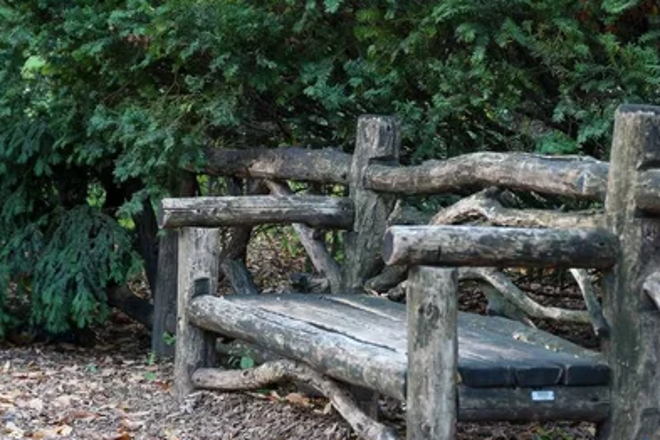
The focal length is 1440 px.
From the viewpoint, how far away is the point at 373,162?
7025 mm

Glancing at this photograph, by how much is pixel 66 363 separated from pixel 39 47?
1.92 m

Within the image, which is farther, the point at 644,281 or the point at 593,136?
the point at 593,136

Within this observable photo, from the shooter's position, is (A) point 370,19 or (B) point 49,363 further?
(B) point 49,363

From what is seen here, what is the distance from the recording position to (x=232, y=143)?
336 inches

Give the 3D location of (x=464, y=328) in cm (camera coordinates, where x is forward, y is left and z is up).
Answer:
(579, -54, -44)

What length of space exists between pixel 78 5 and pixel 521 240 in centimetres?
442

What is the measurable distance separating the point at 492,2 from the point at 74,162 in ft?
12.1

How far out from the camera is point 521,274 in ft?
28.2

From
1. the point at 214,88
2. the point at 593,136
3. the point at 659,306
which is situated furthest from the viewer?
the point at 214,88

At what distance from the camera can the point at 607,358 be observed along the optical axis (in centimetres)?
513

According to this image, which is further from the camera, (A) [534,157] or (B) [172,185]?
(B) [172,185]

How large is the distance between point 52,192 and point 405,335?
438 centimetres

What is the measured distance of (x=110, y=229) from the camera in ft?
29.9

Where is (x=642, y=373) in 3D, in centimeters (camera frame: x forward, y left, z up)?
(503, -110, -54)

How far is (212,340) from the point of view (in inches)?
294

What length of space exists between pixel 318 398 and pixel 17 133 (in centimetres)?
309

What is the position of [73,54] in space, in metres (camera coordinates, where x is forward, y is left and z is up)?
(8.29, 1.48, 0.95)

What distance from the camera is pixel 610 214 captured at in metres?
5.15

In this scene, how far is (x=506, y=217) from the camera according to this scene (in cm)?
583

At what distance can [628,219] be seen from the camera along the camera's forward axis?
506 centimetres

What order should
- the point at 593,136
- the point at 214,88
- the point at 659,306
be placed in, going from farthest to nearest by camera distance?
the point at 214,88 > the point at 593,136 > the point at 659,306

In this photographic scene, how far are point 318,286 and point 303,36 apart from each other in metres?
1.37
